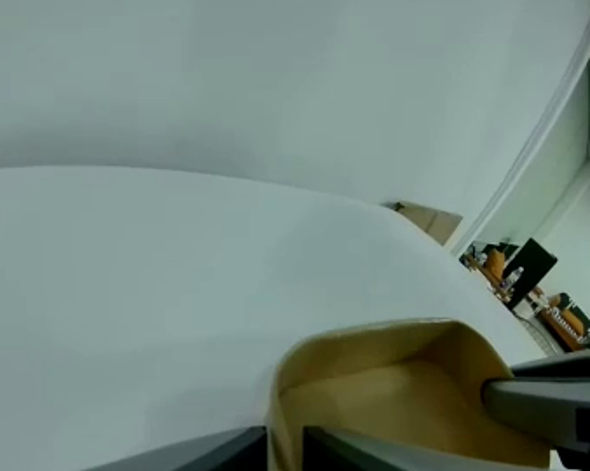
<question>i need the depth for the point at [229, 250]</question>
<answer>23.5 cm</answer>
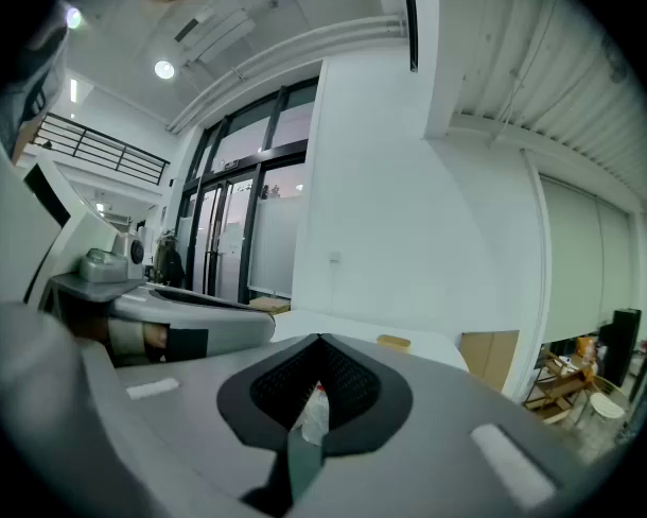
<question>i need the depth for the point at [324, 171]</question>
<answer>139.2 cm</answer>
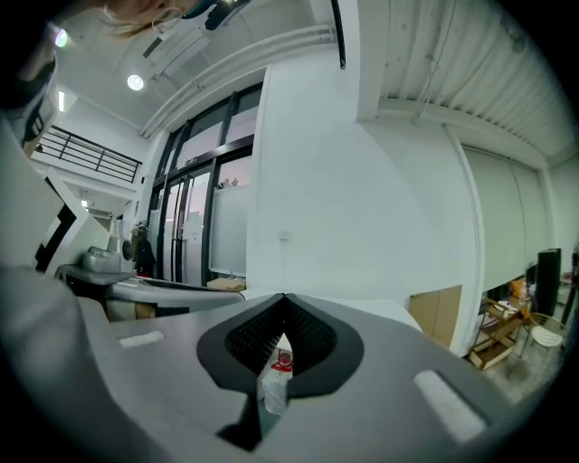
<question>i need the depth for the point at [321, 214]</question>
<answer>110.2 cm</answer>
